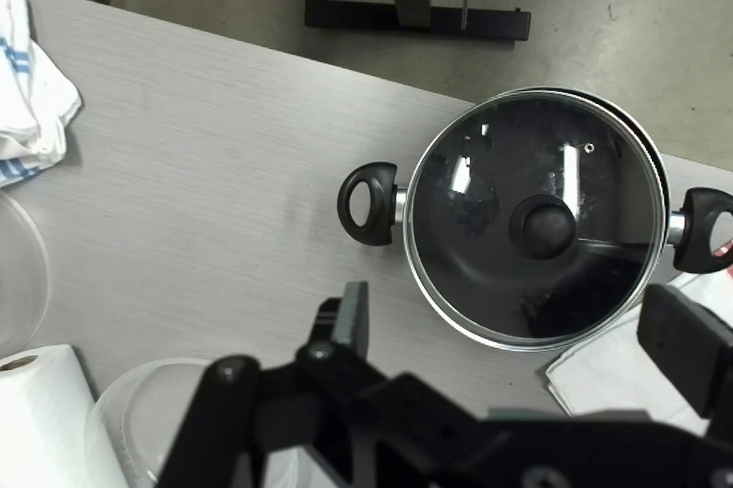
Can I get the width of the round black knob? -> around 2.2 inches
